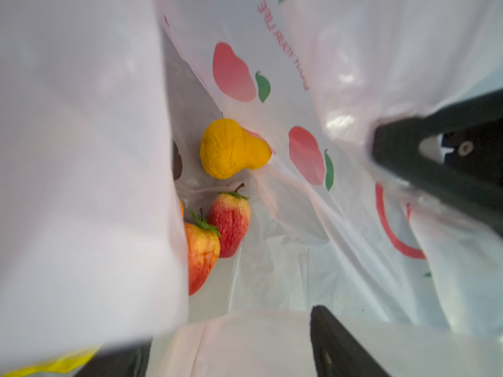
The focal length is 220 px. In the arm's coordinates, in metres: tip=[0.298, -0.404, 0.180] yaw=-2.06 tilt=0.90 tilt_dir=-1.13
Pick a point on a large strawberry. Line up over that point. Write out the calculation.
Large strawberry: pixel (230, 213)
Going straight down, the gripper lands at: (126, 281)
Error right in the image ≈ 0.094 m
Error up in the image ≈ 0.064 m
Image right, in the arm's axes = (cos(yaw), sin(yaw)) = (cos(-2.06), sin(-2.06)) = (-0.470, -0.883)
Image up, in the arm's axes = (-sin(yaw), cos(yaw)) = (0.883, -0.470)
Move = error right × image right + error up × image up = 0.094 × (-0.470, -0.883) + 0.064 × (0.883, -0.470) = (0.012, -0.113) m
Target = tip + move = (0.298, -0.404) + (0.012, -0.113) = (0.310, -0.517) m
Distance to move = √(0.012² + (-0.113)²) = 0.114 m
Lined up before moving (within 0.02 m)? 0.114 ≥ 0.02, so no
